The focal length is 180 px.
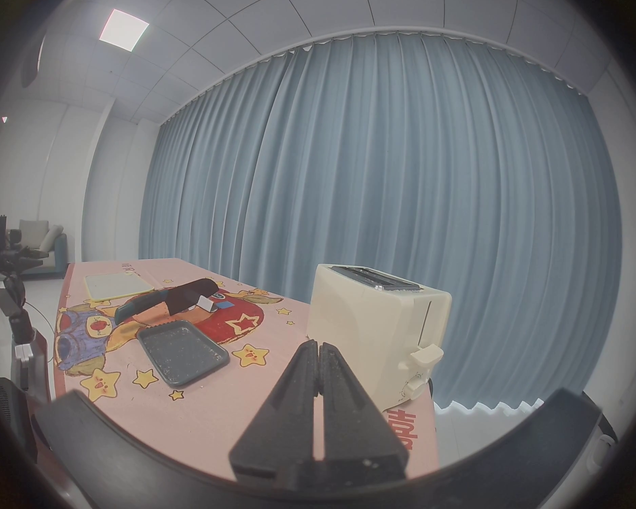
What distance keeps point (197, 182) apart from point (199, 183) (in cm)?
3.5

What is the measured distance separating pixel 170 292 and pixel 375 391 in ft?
1.351

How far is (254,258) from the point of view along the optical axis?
125.1 cm

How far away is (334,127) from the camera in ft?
3.267

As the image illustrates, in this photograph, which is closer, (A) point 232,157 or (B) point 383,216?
(B) point 383,216

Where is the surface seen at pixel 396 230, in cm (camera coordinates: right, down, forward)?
(41.1, -12.4, 87.3)

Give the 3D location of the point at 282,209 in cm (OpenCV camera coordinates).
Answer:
(-24.3, -30.8, 116.9)

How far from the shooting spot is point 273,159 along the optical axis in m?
1.189

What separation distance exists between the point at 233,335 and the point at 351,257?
0.770 metres

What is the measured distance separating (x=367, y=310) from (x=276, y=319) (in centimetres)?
29.3

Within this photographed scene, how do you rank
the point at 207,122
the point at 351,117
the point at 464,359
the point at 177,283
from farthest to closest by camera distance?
1. the point at 207,122
2. the point at 351,117
3. the point at 464,359
4. the point at 177,283

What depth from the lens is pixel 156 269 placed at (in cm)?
57.7

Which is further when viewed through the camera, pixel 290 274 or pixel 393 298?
pixel 290 274

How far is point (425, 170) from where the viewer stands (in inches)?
32.45

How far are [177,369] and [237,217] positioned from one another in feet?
4.183

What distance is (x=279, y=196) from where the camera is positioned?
1156 millimetres

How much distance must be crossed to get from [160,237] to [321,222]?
94.75 inches

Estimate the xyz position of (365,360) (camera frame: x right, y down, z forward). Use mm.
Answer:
(55, 123, 182)

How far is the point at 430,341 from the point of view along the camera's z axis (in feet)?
0.625

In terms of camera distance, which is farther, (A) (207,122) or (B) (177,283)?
(A) (207,122)

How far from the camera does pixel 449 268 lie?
0.800 metres

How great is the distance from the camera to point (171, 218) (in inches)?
70.37

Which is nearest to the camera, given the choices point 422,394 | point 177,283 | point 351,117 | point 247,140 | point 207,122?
point 422,394
